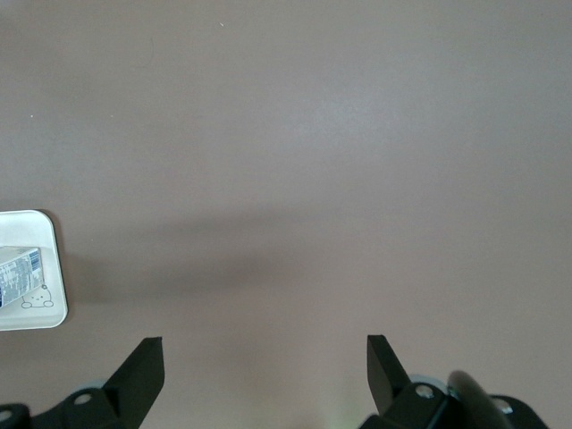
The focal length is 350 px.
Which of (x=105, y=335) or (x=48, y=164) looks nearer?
(x=48, y=164)

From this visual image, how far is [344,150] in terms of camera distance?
1.913 ft

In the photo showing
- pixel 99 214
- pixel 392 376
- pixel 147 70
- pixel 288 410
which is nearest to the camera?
pixel 392 376

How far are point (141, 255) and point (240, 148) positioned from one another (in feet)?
0.855

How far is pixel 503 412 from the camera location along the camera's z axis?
9.2 cm

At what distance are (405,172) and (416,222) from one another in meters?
0.088

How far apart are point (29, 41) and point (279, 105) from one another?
0.422 meters

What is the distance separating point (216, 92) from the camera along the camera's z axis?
571 millimetres

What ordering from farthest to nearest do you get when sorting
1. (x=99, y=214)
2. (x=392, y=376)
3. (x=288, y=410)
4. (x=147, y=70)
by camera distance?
(x=288, y=410) > (x=99, y=214) > (x=147, y=70) > (x=392, y=376)

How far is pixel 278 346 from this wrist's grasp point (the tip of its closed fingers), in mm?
511

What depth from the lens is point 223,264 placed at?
24.32 inches

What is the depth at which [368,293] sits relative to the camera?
622 millimetres

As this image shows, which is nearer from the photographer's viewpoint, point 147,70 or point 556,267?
point 147,70

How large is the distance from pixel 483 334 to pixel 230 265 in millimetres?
482

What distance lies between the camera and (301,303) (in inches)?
24.68

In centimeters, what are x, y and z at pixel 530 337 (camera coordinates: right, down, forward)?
(44.6, 22.4, 63.0)

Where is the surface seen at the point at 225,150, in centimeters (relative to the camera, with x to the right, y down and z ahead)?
(-10.6, -11.1, 58.6)

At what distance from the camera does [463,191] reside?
0.590 meters

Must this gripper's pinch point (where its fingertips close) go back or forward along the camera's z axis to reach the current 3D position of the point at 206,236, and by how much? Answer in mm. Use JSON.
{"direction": "forward", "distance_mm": 446}

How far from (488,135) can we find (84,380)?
86.0 centimetres

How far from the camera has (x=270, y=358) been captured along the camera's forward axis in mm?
645

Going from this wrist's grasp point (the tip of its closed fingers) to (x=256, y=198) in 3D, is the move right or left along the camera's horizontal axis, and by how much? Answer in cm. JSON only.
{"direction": "left", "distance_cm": 4.3}

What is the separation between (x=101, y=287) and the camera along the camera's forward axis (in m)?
0.628

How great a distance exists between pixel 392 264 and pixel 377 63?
34.1 centimetres

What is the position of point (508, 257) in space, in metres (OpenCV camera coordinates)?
(0.391, 0.074, 0.607)

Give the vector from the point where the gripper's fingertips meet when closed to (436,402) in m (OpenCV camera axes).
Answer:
(0.054, -0.006, -0.065)
